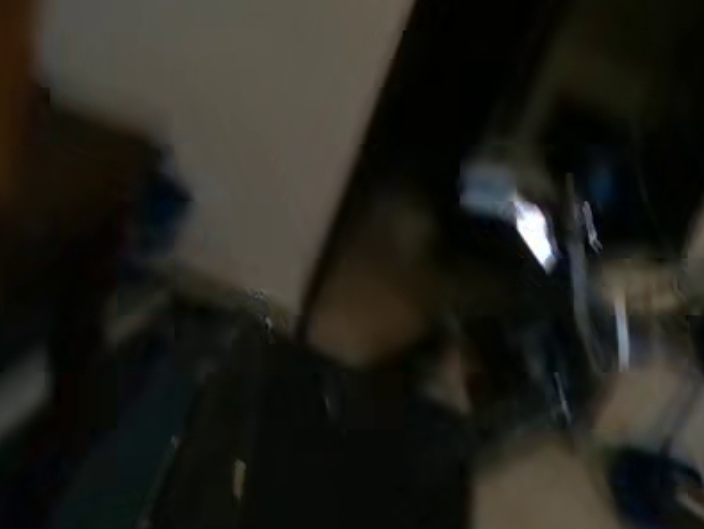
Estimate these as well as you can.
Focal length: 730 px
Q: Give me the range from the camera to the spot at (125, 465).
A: 7.4 cm from the camera.
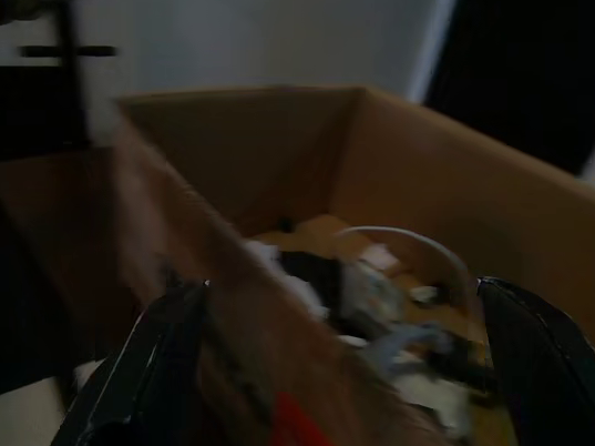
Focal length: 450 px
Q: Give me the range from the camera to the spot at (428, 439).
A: 14.9 cm from the camera.
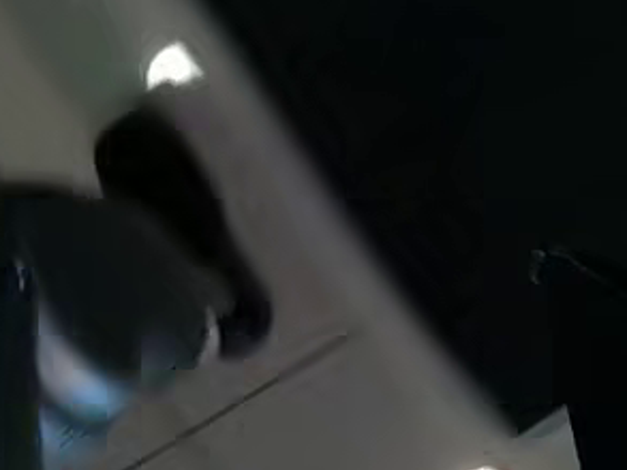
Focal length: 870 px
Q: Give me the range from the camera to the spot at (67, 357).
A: 27.1 cm from the camera.
